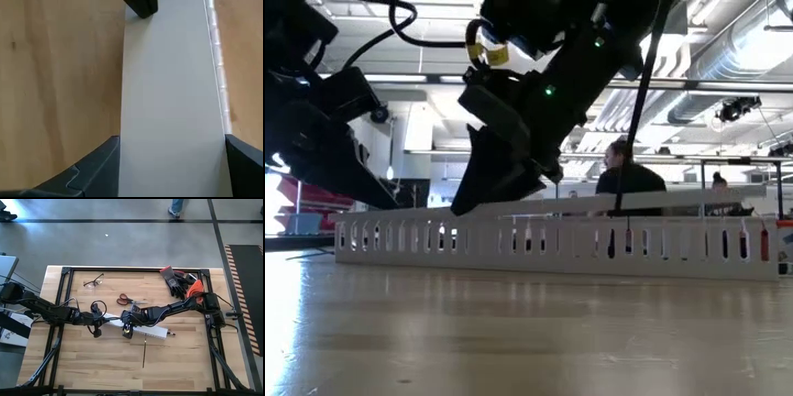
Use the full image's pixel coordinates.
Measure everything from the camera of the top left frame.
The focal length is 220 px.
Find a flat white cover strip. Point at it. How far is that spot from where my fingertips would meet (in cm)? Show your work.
Where the fingertips would meet: at (174, 147), depth ≈ 10.9 cm
Flat white cover strip: at (171, 103), depth ≈ 10.6 cm
Forward = object depth - fingertip depth = 10.6 - 10.9 = -0.3 cm
Right of the fingertips ≈ -0.2 cm
Down from the fingertips ≈ -2.2 cm
Total distance = sqrt(forward^2 + right^2 + down^2) = sqrt((-0.3)^2 + (-0.2)^2 + (-2.2)^2) = 2.2 cm
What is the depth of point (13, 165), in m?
0.16
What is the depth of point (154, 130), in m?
0.10
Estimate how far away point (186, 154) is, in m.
0.10
